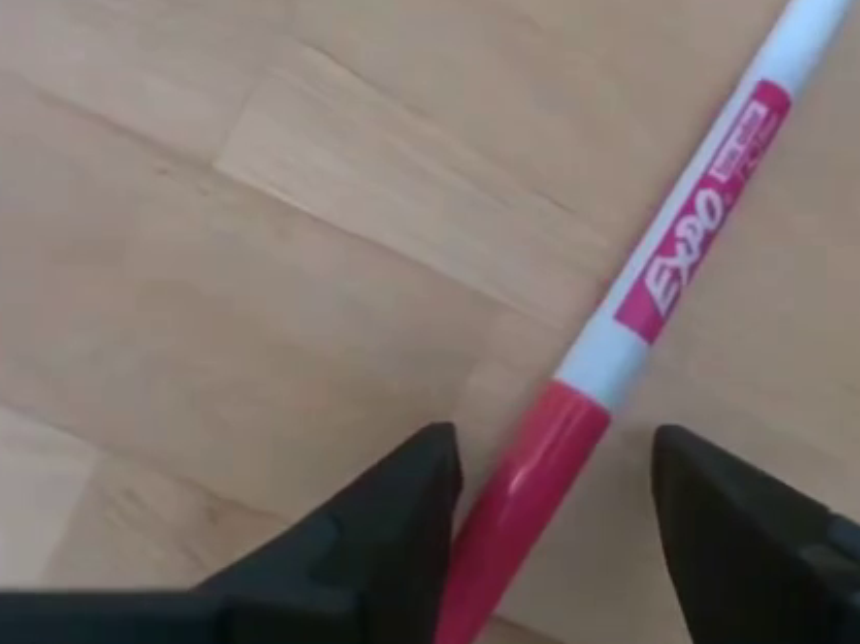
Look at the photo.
the red marker @ (650, 310) vert. offset from the gripper's centerline, wrist cam: up: 2 cm
the red marker @ (650, 310) depth (from camera): 11 cm
